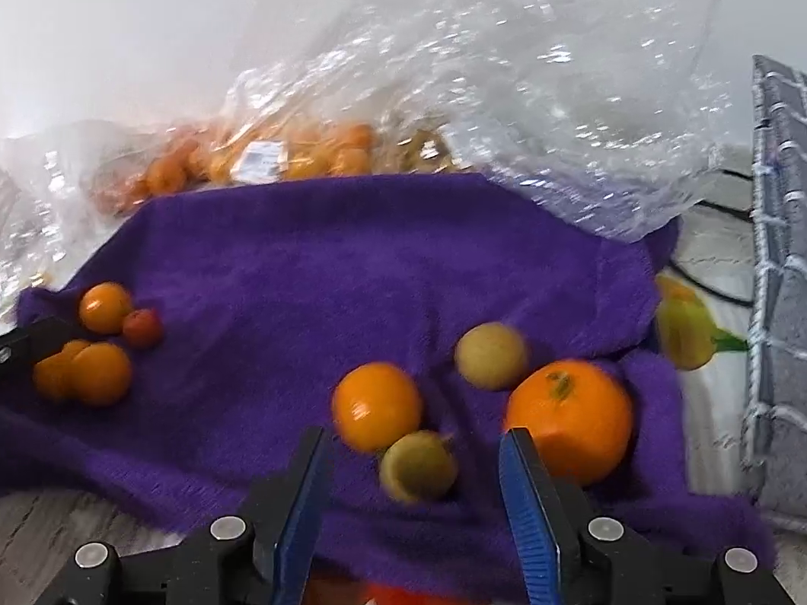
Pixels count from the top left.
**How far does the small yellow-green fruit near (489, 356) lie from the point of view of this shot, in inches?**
6.8 inches

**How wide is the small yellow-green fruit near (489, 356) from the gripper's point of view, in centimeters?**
2.8 centimeters

